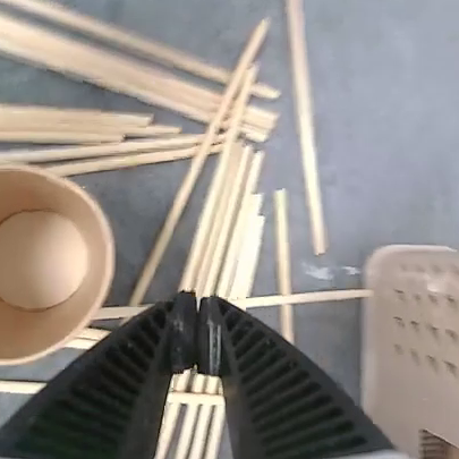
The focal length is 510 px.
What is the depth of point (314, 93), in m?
0.32
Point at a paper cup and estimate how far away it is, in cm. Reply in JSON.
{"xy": [7, 253], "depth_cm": 26.9}
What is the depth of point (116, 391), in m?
0.10
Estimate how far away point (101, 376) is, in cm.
9.8
